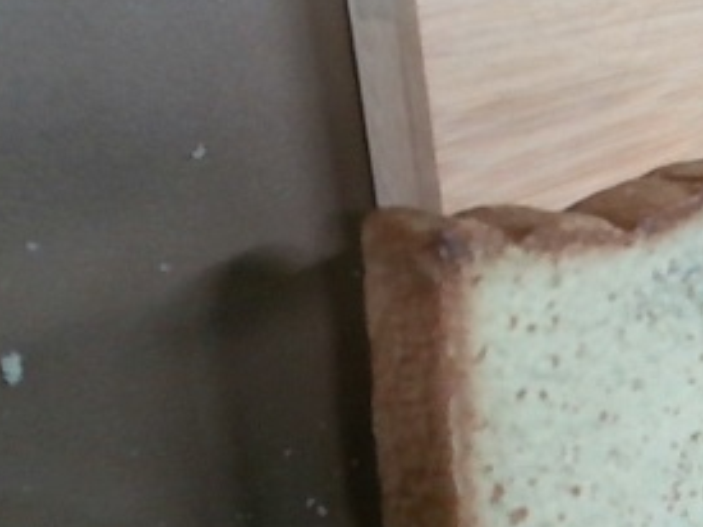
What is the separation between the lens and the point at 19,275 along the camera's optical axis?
0.134m

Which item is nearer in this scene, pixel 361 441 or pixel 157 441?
pixel 157 441

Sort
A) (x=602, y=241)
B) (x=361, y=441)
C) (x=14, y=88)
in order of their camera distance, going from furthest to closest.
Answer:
(x=361, y=441)
(x=602, y=241)
(x=14, y=88)

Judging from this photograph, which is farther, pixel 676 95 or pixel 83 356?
pixel 676 95

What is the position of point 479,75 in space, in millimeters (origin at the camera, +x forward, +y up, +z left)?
(156, 29, -20)

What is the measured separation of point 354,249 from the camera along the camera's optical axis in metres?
0.166

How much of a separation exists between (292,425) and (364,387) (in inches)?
0.59

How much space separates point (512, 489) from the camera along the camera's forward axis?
14.8cm

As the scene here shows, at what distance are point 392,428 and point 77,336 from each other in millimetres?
46

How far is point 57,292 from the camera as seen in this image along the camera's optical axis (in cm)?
13.7

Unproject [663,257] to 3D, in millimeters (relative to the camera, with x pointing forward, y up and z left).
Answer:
(162, 1, -53)

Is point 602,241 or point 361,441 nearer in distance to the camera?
point 602,241

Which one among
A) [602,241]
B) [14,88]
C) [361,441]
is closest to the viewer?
[14,88]

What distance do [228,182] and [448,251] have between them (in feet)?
0.119

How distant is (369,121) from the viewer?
160mm

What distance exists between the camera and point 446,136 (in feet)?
0.505

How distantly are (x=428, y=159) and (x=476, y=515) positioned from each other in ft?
0.179

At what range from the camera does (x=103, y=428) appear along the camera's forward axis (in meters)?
0.144

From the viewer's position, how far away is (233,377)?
0.510ft

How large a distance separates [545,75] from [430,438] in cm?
6.5

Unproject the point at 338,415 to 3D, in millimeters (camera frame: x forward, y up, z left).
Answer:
(169, -26, 2)

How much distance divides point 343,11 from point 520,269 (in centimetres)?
5.0

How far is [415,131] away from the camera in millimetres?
154
